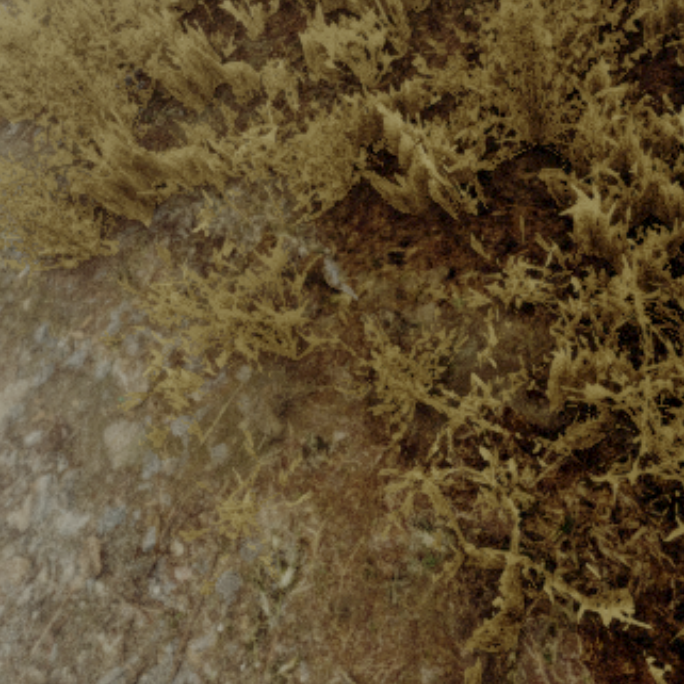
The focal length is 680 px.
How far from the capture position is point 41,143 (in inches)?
142

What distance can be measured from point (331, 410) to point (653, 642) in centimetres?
118

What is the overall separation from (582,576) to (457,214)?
129cm

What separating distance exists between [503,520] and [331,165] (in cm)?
136

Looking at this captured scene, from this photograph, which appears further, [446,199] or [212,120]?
[212,120]

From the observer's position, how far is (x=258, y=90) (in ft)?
10.4

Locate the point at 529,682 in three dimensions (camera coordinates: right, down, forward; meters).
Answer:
(0.52, 0.90, 2.03)

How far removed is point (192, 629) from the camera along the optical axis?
7.91 feet

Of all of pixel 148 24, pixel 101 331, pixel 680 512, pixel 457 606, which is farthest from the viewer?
pixel 148 24

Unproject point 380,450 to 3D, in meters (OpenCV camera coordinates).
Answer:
(0.14, 0.34, 2.39)

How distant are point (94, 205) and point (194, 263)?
0.52 m

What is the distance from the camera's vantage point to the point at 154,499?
103 inches

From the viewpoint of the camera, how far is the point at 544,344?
2.32m

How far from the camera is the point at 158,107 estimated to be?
3421mm

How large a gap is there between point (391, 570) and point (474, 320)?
2.77 feet

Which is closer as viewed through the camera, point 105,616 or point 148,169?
point 105,616

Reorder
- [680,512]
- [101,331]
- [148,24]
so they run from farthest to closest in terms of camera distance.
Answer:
[148,24]
[101,331]
[680,512]

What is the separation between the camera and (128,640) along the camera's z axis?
2.47 meters

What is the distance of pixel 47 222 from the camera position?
112 inches

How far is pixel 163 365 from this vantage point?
2823 millimetres

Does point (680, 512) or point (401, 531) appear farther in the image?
point (401, 531)

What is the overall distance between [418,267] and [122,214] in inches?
52.8

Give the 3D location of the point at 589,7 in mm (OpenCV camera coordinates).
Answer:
(833, -1124, 2079)
